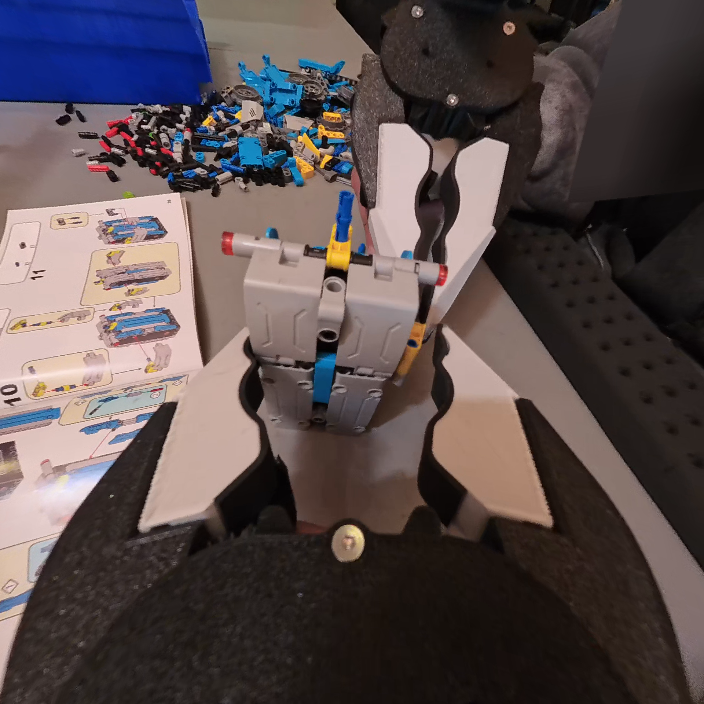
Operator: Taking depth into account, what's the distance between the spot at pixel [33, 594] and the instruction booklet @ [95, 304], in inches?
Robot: 7.9 in
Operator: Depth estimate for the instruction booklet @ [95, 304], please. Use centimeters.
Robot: 19.5 cm
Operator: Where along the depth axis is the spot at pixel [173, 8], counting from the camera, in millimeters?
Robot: 294 mm
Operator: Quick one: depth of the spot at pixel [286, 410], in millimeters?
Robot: 155 mm
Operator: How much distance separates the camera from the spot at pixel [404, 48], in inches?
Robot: 5.4 in
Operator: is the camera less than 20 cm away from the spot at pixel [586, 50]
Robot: No
